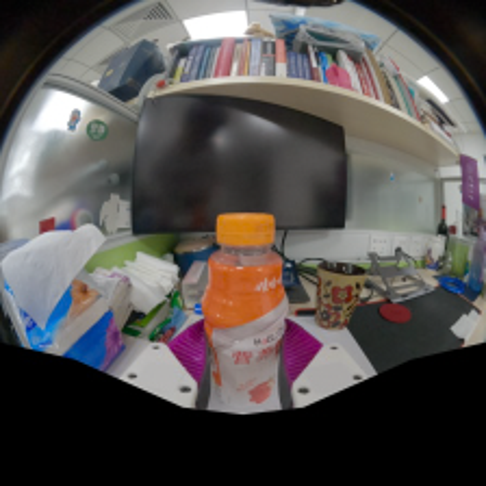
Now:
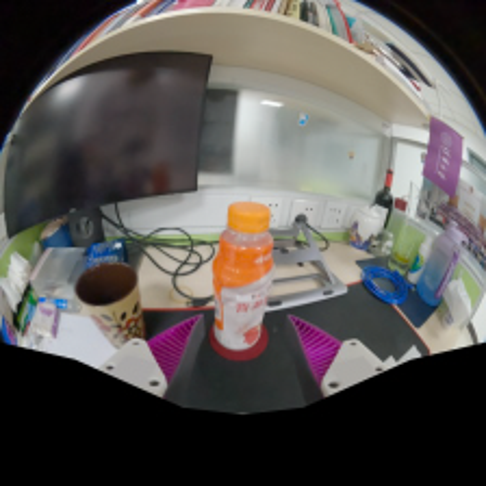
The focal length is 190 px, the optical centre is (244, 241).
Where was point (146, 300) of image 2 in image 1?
hidden
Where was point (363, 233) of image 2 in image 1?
[434, 255]
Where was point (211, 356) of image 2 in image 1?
[388, 324]
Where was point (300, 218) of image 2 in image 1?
[398, 249]
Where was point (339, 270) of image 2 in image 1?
[426, 281]
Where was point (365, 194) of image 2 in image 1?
[430, 229]
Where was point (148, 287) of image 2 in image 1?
hidden
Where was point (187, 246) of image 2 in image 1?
hidden
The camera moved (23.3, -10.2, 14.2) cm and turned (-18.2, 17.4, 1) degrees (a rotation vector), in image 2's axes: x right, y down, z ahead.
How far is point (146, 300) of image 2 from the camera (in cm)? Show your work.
Match in image 1: hidden, so can't triangulate
Depth ≈ 30.1 cm
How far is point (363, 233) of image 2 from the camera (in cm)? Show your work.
Match in image 1: (434, 255)
Lens distortion: too large to triangulate
Depth ≈ 47.9 cm
